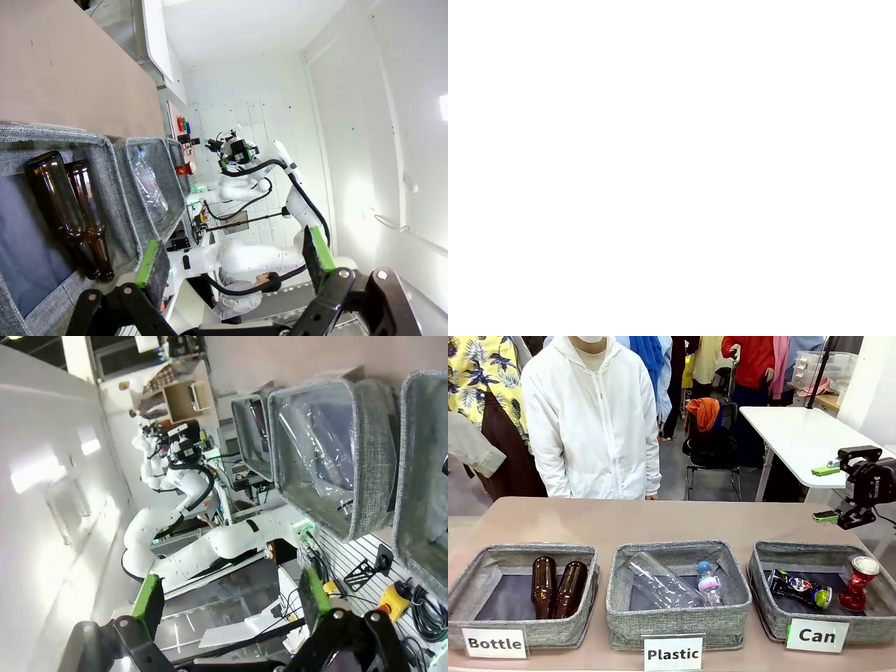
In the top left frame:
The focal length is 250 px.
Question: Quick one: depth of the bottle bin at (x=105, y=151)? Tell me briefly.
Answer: Estimated at 38.2 cm.

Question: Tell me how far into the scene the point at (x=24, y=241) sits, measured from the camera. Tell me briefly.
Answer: The point at (x=24, y=241) sits about 22.5 cm away.

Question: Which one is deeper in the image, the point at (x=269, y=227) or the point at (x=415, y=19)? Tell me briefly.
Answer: Probably the point at (x=269, y=227).

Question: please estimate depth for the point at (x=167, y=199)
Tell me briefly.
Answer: Close to 73.7 cm.

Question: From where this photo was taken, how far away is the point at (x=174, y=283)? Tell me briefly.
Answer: I'd estimate 95.7 cm.

